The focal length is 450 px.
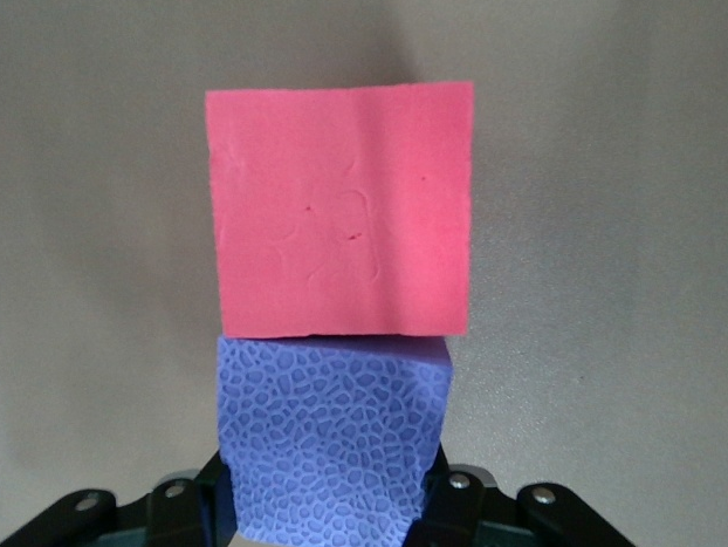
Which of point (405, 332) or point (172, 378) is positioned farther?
point (172, 378)

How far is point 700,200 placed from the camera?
0.16 meters

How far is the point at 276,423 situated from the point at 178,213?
9.4 centimetres

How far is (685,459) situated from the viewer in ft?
0.59

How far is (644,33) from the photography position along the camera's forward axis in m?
0.15

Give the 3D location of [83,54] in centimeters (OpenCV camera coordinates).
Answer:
(-10.0, -7.8, 16.1)

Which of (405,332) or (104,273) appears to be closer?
(405,332)

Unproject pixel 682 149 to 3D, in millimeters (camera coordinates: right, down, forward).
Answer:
(113, -44, 158)

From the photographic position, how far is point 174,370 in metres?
0.18

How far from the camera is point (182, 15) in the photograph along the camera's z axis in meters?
0.16

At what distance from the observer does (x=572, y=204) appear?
0.536ft

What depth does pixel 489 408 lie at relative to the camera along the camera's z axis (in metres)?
0.18

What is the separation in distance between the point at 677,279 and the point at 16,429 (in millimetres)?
273

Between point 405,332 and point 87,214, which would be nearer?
point 405,332

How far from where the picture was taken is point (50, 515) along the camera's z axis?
101 mm

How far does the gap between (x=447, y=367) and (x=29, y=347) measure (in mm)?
173

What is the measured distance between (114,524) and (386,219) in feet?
0.31
